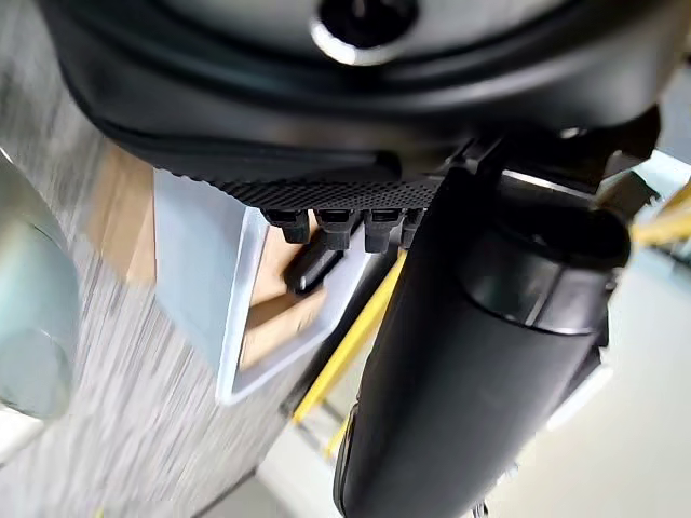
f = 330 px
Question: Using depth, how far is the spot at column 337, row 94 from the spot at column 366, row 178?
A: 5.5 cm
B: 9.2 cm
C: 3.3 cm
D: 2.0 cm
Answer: D: 2.0 cm

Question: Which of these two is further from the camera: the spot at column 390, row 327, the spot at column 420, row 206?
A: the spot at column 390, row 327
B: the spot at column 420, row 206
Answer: B: the spot at column 420, row 206

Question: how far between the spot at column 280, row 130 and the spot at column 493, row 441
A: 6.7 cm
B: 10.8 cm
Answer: A: 6.7 cm

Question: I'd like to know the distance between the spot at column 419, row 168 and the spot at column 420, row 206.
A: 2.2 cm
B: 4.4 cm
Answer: B: 4.4 cm

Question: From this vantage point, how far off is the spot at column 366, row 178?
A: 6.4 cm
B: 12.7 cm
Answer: A: 6.4 cm

